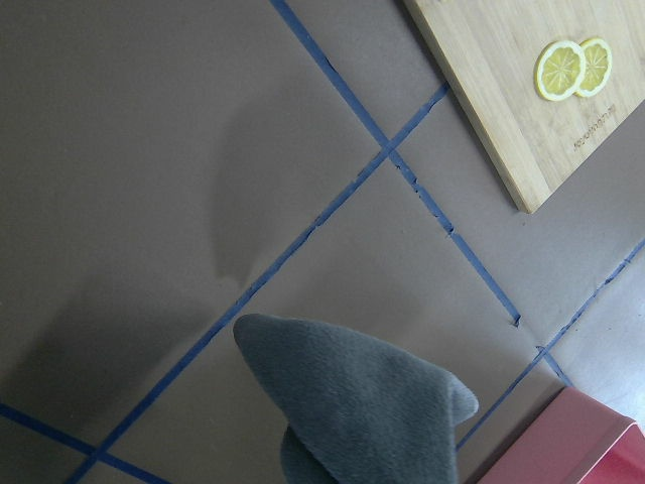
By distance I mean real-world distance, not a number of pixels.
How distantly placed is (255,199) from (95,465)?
291 millimetres

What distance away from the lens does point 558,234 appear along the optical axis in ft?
1.915

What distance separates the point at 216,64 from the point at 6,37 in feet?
0.460

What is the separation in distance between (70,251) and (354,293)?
0.874 feet

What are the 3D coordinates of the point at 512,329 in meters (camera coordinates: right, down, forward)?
(0.245, 0.109, 0.606)

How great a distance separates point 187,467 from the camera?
478 millimetres

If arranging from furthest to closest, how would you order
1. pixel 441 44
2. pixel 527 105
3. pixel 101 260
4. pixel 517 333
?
pixel 517 333, pixel 527 105, pixel 441 44, pixel 101 260

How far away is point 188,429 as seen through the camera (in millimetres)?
465

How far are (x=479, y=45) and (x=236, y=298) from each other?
0.327 meters

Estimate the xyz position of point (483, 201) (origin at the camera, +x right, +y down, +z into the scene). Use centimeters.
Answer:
(17.7, -4.8, 51.9)

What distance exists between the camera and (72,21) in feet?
1.061

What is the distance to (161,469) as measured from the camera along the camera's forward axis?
1.531 ft

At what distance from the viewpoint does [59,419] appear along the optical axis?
0.410 meters

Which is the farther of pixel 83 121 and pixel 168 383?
pixel 168 383

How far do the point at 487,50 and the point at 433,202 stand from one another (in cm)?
15.2

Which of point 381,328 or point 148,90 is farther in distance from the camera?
point 381,328

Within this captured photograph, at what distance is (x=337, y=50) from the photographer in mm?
402

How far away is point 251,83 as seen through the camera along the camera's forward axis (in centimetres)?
38.4

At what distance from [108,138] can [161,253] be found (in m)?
0.102

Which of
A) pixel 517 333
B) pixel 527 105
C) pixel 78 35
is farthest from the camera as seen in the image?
pixel 517 333

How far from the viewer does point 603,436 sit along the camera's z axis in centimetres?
61.2

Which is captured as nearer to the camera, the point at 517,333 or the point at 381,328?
the point at 381,328

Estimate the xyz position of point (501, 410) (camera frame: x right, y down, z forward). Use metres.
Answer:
(0.248, 0.231, 0.651)
